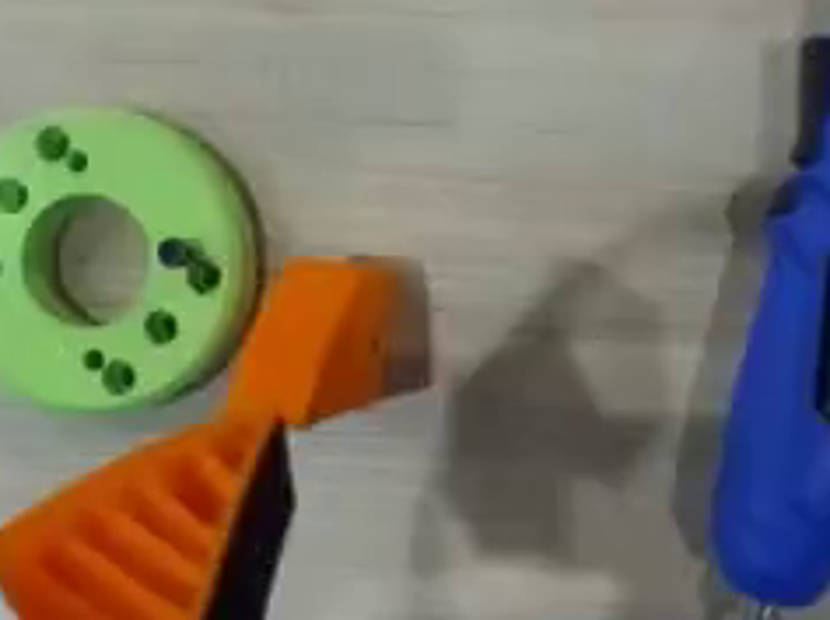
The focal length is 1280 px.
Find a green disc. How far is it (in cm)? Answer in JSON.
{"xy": [71, 155], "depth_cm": 36.6}
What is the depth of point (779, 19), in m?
0.37
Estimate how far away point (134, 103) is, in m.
0.38
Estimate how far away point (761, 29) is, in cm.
36.7
